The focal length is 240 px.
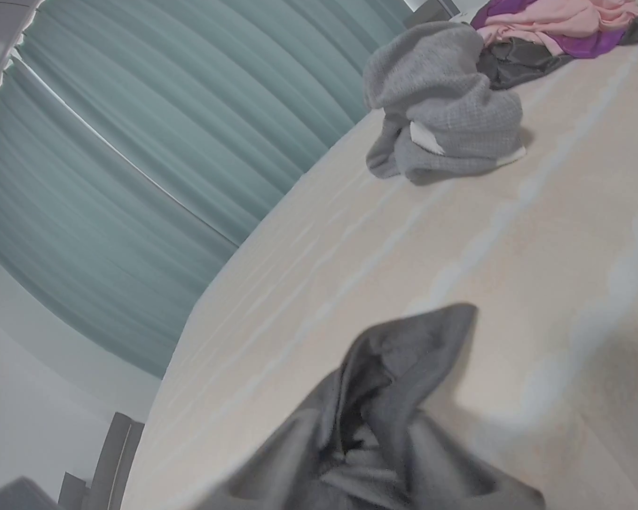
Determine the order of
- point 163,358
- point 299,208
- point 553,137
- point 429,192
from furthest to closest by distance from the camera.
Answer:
point 163,358 > point 299,208 > point 429,192 > point 553,137

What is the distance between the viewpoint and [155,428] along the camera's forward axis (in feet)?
1.54

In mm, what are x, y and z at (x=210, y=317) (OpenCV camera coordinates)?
(-299, 161, 632)

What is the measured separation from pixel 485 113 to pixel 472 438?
7.35 inches

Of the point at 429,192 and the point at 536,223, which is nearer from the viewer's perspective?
the point at 536,223

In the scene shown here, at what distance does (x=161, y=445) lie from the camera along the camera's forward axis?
354mm

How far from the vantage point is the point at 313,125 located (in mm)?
1276

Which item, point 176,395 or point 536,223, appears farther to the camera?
point 176,395

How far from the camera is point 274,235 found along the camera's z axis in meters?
0.62

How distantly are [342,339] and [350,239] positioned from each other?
0.402 feet

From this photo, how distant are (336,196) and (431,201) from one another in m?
0.23

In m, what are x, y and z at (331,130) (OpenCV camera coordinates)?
(0.056, -0.687, 1.294)

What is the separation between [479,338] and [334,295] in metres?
0.13

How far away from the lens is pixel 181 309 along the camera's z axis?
1.70 meters

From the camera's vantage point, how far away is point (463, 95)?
0.14m

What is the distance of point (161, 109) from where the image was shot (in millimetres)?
1142

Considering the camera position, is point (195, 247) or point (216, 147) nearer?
point (216, 147)

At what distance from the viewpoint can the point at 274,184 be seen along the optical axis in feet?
4.59

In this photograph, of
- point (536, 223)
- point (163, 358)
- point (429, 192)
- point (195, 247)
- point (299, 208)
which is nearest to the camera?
point (536, 223)

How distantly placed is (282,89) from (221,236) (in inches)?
35.61

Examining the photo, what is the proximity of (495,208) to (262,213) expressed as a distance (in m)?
1.42

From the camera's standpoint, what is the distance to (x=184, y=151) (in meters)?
1.26

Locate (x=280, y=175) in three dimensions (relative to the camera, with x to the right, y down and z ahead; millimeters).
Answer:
(-223, -450, 1378)
